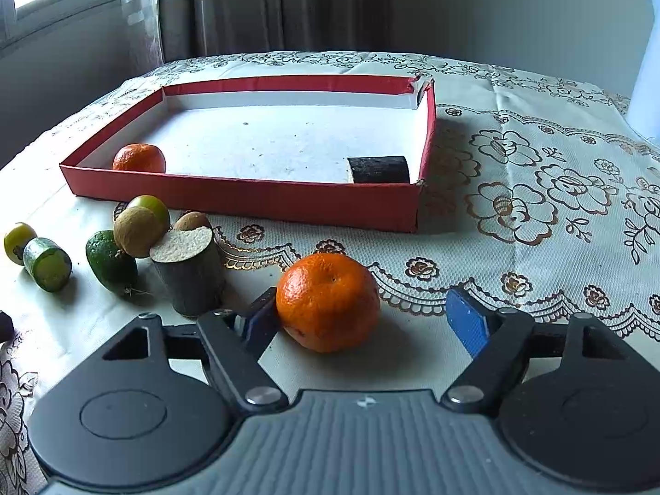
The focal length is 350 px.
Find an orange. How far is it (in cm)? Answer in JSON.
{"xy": [328, 304], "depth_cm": 12.5}
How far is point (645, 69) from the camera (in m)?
0.321
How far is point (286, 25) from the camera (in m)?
0.877
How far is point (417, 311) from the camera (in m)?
0.159
